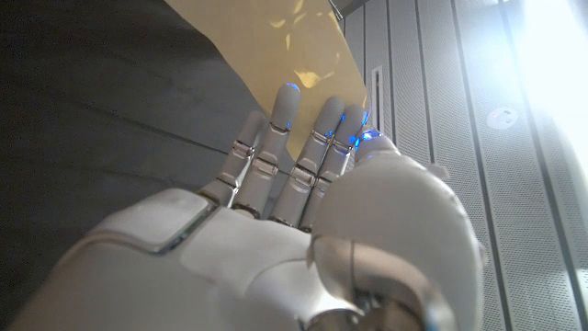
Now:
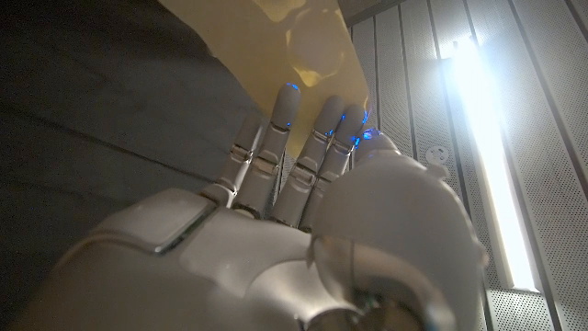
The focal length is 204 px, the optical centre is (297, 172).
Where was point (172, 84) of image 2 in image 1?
[222, 77]
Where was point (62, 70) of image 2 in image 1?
[141, 77]
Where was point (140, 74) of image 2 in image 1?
[196, 73]
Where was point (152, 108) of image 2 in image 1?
[209, 102]
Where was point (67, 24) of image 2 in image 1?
[139, 37]
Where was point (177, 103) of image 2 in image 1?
[228, 95]
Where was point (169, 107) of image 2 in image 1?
[222, 99]
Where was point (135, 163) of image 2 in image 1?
[201, 152]
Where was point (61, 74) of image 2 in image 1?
[140, 80]
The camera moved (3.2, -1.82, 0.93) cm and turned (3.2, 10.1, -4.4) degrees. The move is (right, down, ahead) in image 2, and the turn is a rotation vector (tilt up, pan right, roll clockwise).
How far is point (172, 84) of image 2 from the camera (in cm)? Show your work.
Match in image 1: (222, 77)
Lens distortion: small, but non-square pixels can throw off triangulation
Depth by eye ≈ 47.4 cm
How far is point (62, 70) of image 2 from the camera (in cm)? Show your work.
Match in image 1: (141, 77)
Lens distortion: small, but non-square pixels can throw off triangulation
Depth by eye ≈ 33.0 cm
